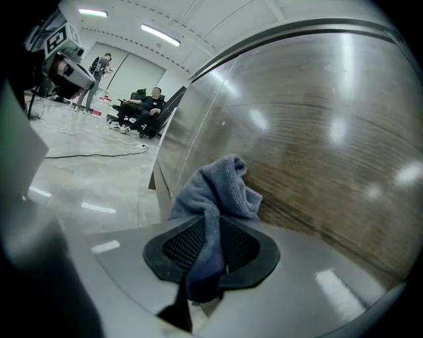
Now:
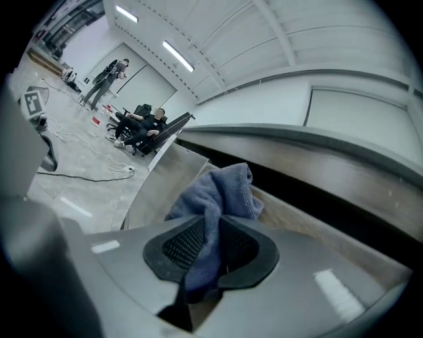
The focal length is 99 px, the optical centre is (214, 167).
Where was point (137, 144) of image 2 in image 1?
[142, 127]
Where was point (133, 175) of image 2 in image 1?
[148, 150]
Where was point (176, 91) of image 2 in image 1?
[166, 70]
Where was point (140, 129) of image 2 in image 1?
[142, 111]
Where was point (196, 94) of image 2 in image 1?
[187, 68]
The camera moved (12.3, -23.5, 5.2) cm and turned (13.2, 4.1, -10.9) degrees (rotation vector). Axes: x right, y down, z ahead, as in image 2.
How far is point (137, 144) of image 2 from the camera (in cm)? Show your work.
Same point in image 1: (142, 127)
Lens distortion: too large to triangulate
Depth by eye ≈ 196.6 cm
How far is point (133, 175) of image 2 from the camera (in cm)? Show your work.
Same point in image 1: (148, 150)
Lens distortion: too large to triangulate
Depth by eye ≈ 109.4 cm
